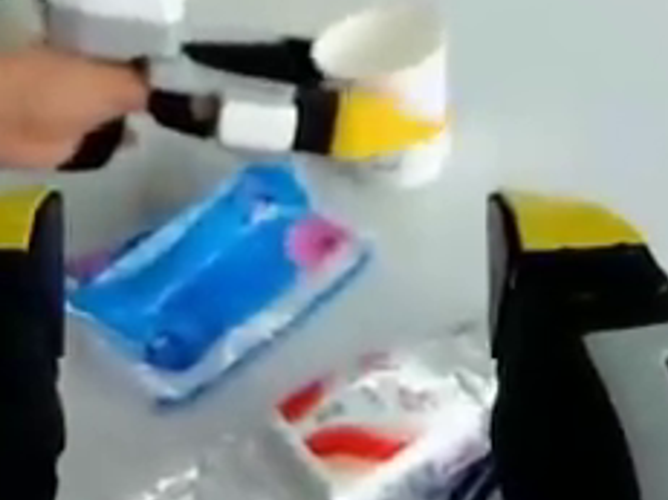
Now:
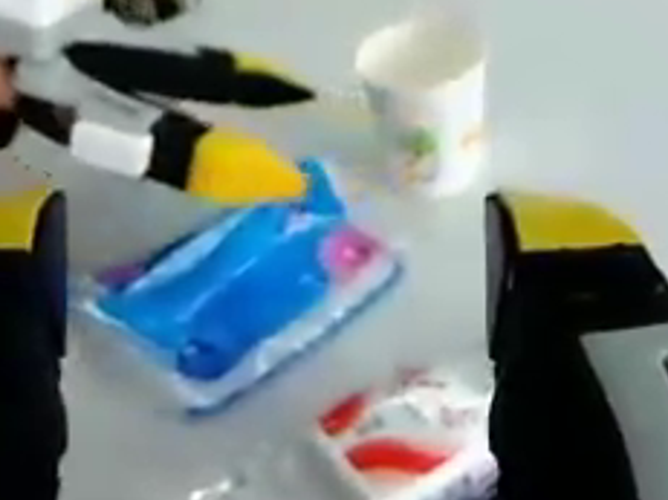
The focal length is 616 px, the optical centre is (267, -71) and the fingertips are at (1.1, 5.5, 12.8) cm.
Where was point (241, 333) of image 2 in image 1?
[209, 324]
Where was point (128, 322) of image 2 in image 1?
[96, 314]
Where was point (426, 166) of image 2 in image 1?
[390, 155]
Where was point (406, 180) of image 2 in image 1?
[370, 170]
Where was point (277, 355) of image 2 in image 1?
[245, 345]
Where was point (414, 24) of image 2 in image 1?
[377, 13]
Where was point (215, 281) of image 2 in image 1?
[182, 272]
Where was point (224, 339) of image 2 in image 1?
[192, 330]
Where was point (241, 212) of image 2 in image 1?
[206, 203]
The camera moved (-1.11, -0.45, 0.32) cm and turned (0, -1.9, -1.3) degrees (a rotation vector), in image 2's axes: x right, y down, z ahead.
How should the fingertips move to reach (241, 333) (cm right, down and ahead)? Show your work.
Match in image 1: (209, 324)
Lens distortion: too large to triangulate
Depth ≈ 23.5 cm
Right of the camera ≈ -1.2 cm
Down from the camera ≈ 18.3 cm
From the fingertips = (right, down, depth) - fingertips = (-1.2, 18.3, 23.5) - (1.1, 5.5, 12.8) = (-2.3, 12.8, 10.7) cm
Between the fingers? no
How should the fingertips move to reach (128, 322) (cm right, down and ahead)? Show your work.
Match in image 1: (96, 314)
Lens distortion: too large to triangulate
Depth ≈ 23.4 cm
Right of the camera ≈ -6.3 cm
Down from the camera ≈ 17.9 cm
From the fingertips = (right, down, depth) - fingertips = (-6.3, 17.9, 23.4) - (1.1, 5.5, 12.8) = (-7.4, 12.4, 10.6) cm
Between the fingers? no
